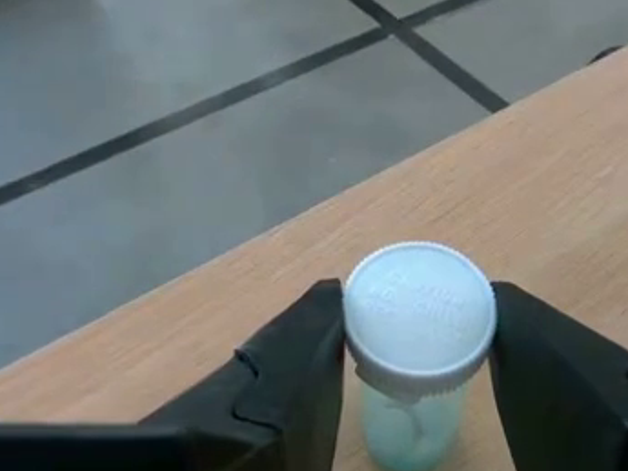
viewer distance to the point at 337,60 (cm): 184.6
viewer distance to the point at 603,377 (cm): 6.7
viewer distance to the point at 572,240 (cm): 17.8
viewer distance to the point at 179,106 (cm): 179.5
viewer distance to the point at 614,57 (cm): 22.9
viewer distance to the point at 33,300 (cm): 142.3
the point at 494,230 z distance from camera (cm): 18.5
